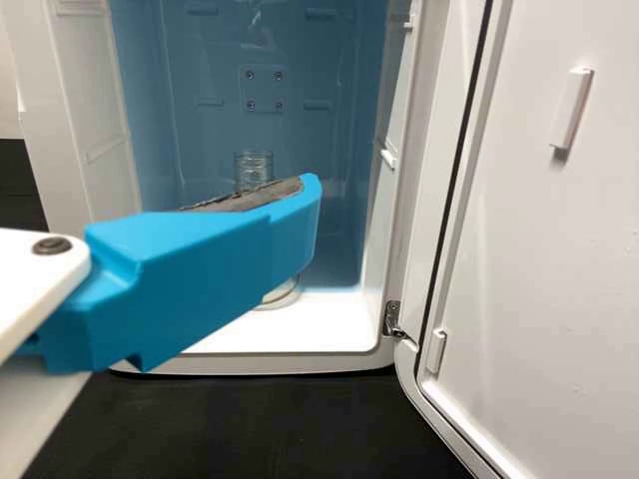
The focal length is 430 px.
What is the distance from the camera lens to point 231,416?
34.8cm

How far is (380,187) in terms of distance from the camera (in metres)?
0.34

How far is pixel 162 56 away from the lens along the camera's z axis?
431 mm

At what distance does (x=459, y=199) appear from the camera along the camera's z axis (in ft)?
0.85

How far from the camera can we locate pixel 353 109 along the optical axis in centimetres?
47.3

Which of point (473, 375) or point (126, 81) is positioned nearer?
point (473, 375)

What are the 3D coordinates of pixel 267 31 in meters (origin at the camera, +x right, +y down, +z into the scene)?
(-0.048, -0.207, 0.433)

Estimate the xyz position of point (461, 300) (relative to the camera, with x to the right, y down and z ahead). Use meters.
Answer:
(0.095, 0.039, 0.282)

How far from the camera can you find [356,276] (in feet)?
1.47

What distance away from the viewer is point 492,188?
0.24m

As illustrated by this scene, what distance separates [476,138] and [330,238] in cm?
30.8

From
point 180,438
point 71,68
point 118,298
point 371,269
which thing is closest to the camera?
point 118,298

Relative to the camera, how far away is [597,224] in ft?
0.65

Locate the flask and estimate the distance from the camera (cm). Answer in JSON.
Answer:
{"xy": [254, 167], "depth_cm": 36.5}

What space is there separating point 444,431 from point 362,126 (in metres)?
0.29

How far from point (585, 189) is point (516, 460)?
17.0 cm

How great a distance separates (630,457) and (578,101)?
164 mm

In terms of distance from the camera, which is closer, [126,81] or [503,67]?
[503,67]
